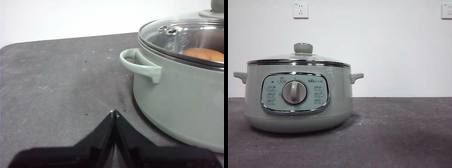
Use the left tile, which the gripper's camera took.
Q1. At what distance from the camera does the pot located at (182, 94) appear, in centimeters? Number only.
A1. 19.1

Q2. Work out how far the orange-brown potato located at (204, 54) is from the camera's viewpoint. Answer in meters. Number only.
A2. 0.268

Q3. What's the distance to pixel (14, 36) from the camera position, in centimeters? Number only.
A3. 69.4

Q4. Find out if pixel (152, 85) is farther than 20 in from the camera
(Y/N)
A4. N

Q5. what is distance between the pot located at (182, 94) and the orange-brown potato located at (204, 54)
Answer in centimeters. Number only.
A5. 12.2

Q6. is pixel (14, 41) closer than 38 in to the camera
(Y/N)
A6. Y

